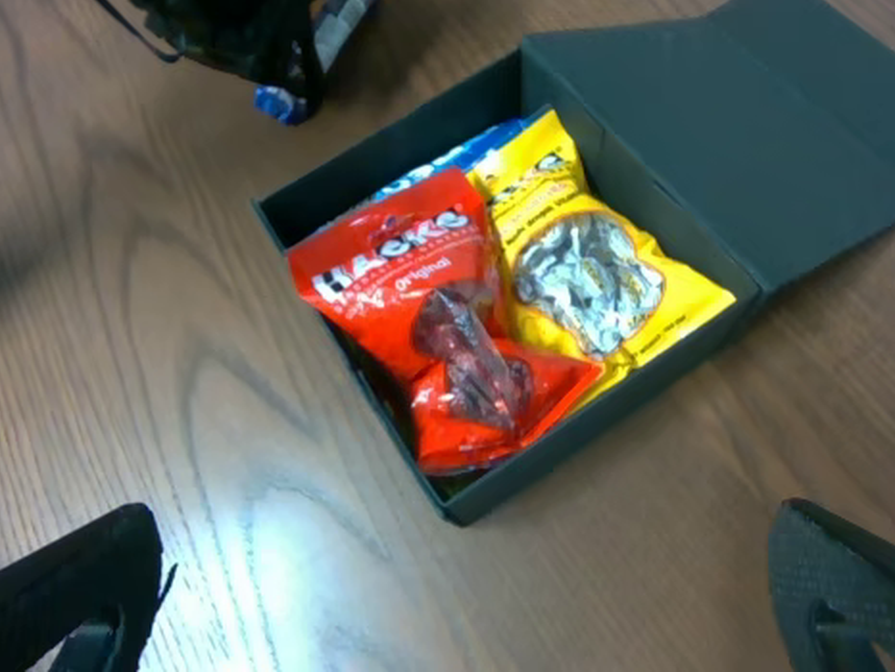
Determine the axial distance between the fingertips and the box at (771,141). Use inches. The axial distance from the jaws to the box at (771,141) is 12.4 inches.
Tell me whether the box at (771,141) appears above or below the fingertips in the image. In the image, the box at (771,141) is above the fingertips.
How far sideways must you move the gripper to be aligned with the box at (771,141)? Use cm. The left-right offset of the box at (771,141) with respect to the end effector is 18.8 centimeters right.
